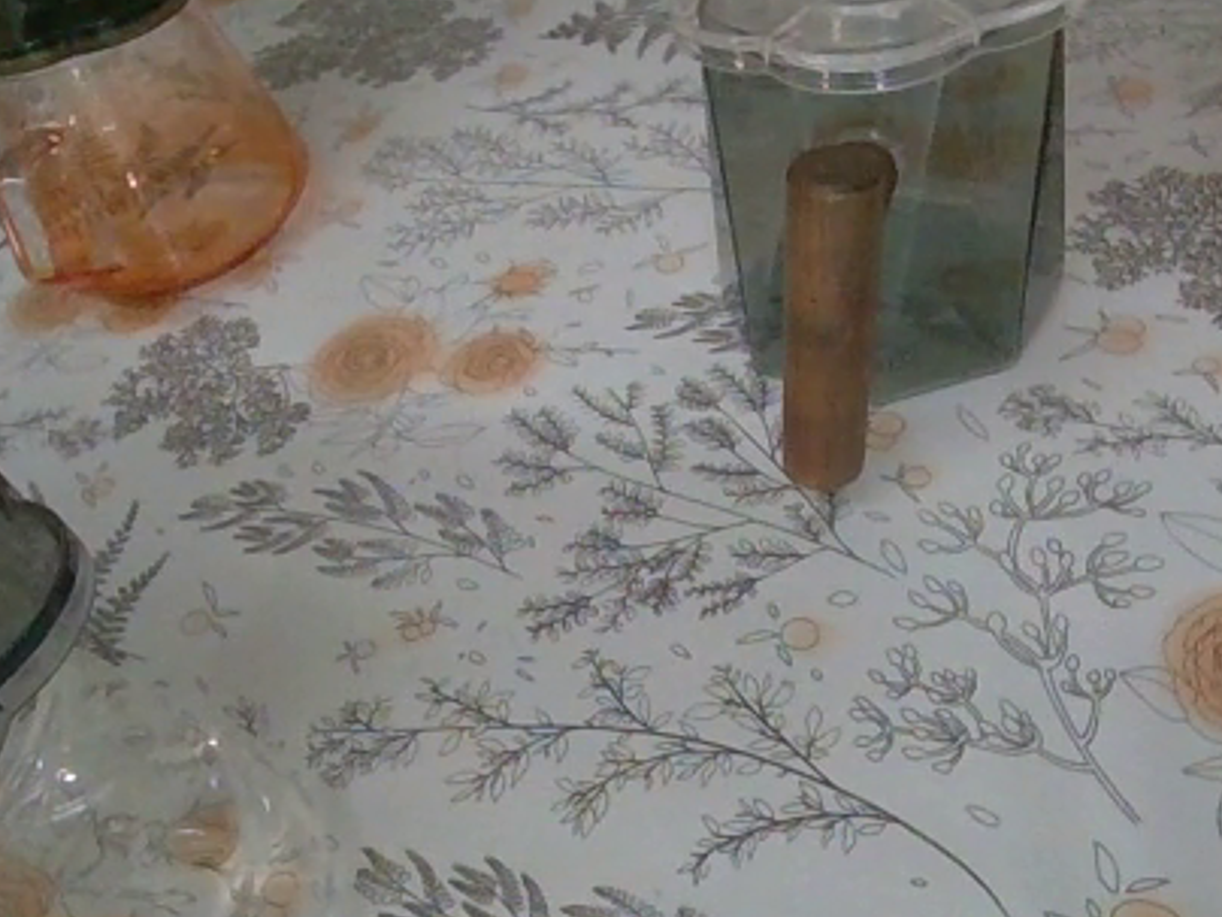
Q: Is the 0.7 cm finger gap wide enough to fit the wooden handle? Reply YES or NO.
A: NO
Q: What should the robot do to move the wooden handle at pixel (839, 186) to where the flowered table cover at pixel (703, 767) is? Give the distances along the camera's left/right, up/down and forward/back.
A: 2.3 cm left, 11.7 cm down, 3.2 cm forward
